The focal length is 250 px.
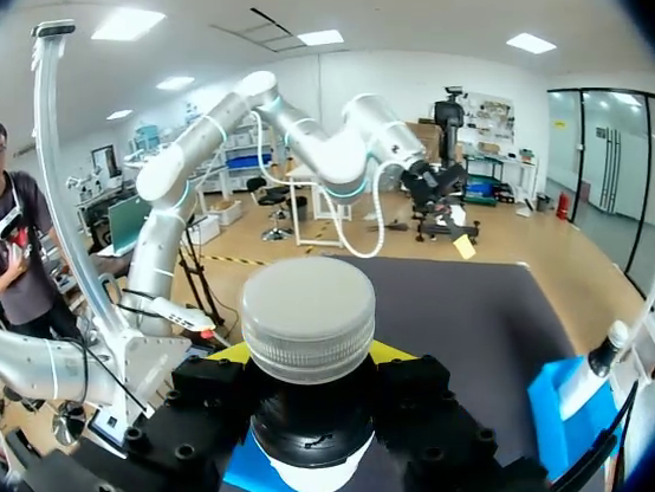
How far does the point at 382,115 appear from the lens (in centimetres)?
43.6

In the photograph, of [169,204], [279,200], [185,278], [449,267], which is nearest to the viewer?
[169,204]

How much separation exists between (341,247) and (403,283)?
175.3cm

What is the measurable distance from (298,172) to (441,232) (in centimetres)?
154.0

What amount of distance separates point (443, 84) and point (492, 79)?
3.222ft

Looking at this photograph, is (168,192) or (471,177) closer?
(168,192)

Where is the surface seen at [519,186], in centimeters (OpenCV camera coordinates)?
(356.2, -112.4, 353.4)

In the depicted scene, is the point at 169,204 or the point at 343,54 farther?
the point at 343,54

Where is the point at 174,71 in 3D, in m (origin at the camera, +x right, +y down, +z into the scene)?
(-2.482, -2.893, 2.771)

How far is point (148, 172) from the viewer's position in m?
0.458

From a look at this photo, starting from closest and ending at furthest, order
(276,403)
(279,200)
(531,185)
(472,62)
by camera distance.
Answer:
(276,403)
(279,200)
(472,62)
(531,185)

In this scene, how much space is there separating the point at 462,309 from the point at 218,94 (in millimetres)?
5249

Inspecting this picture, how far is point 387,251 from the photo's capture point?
2339 millimetres

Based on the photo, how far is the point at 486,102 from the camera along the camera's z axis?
3134 millimetres

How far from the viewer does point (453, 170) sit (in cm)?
38.2

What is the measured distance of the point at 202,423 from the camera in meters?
0.053

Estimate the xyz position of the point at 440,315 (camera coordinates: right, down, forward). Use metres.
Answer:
(0.254, 0.154, 0.508)

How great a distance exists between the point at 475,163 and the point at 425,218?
2.170 m

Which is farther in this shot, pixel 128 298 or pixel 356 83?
pixel 356 83

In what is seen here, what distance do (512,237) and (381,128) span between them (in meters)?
2.900

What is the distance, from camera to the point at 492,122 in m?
3.267

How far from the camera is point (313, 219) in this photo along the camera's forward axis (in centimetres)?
308.5

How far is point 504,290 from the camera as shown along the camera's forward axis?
0.549 meters
